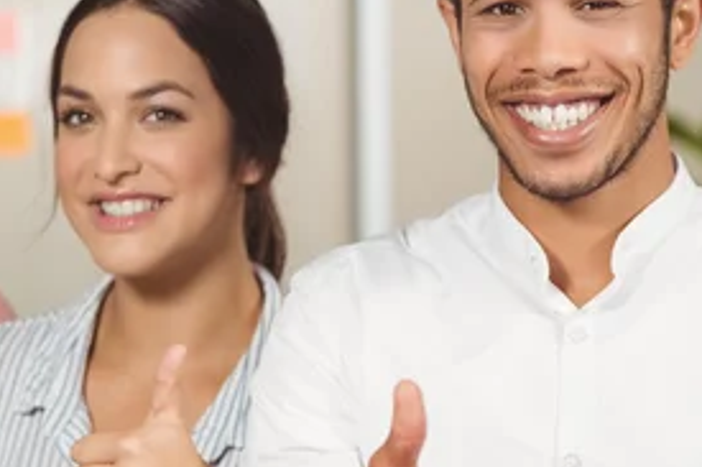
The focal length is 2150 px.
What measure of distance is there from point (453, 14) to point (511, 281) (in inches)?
9.8

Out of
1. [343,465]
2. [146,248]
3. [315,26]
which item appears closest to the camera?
[343,465]

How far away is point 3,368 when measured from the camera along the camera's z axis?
230 cm

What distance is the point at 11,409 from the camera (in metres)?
2.27

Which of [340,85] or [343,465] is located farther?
[340,85]

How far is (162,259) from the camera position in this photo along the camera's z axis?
2.22 m

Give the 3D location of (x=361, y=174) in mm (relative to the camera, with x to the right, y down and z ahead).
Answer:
(23, -131, 4807)

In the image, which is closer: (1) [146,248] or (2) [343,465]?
(2) [343,465]

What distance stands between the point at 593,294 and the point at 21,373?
2.27 ft

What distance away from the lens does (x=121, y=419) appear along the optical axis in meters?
2.26

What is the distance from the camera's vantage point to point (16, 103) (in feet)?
14.9

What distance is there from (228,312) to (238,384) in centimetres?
10

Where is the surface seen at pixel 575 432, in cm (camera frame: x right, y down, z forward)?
(19, 17, 184)

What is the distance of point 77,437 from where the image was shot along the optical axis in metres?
2.23

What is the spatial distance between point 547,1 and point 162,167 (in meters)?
0.54

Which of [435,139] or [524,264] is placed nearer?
[524,264]

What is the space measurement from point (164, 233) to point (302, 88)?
2551mm

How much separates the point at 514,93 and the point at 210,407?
0.56m

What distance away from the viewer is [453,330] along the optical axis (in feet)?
6.26

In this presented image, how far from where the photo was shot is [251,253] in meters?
2.40

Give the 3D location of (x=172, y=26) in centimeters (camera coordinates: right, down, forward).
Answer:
(-19, -22, 227)

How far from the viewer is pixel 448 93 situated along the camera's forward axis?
4863mm

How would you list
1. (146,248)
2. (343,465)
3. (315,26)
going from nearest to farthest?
(343,465), (146,248), (315,26)
